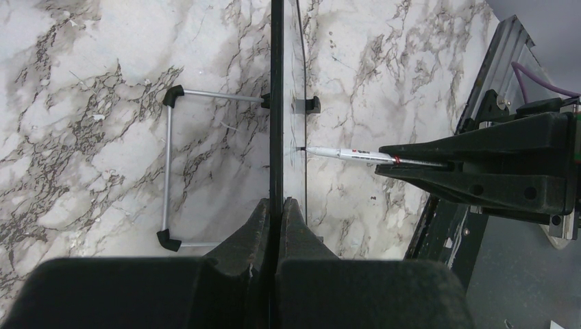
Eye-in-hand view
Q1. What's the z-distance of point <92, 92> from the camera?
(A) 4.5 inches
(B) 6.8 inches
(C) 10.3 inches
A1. C

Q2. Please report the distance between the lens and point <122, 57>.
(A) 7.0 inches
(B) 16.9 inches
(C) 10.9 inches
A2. C

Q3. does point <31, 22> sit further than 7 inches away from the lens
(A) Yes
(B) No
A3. A

